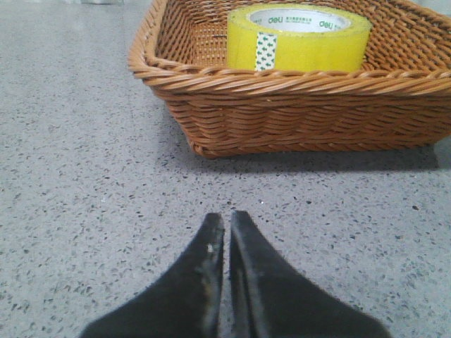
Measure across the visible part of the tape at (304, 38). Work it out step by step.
Physical size ≈ 10.4 cm
Opposite edges: (228, 35), (367, 39)
Size in the image = √((367 - 228)² + (39 - 35)²) = 139 px
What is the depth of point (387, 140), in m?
0.226
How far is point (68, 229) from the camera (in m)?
0.175
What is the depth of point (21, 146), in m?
0.231
